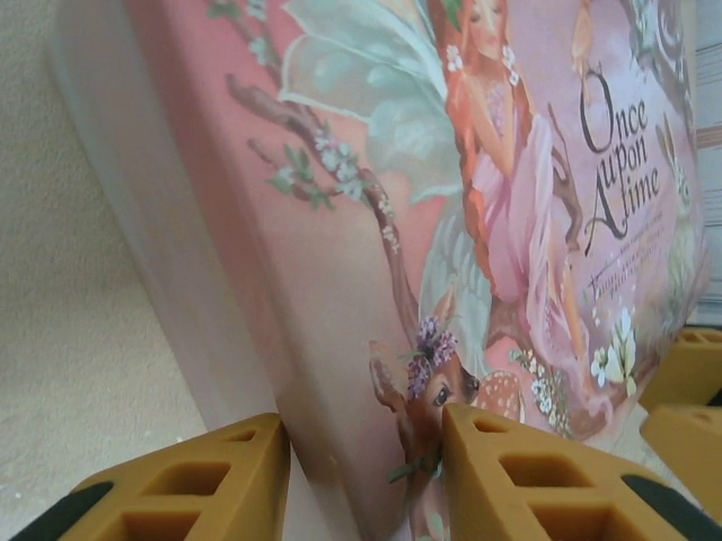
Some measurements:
> Could you estimate how far the spot at (20,333) is from the camera, in m? Round it. Answer in a sentence.
The range from the camera to the spot at (20,333) is 0.11 m.
> Tell me the distance from the camera to the spot at (617,191). Measure in m. Round it. Answer in a sentence.
The camera sees the spot at (617,191) at a depth of 0.16 m.
> Give me the depth of the spot at (495,133). Measure in m. Round it. Answer in a sentence.
From the lens, the spot at (495,133) is about 0.11 m away.
> Find which of the spot at (709,294) and the spot at (660,97) lies farther from the camera. Answer in a sentence.
Of the spot at (709,294) and the spot at (660,97), the one with the larger depth is the spot at (709,294).
> Depth of the spot at (675,100) from the viewer, in m? Round it. Answer in a sentence.
The spot at (675,100) is at a depth of 0.19 m.
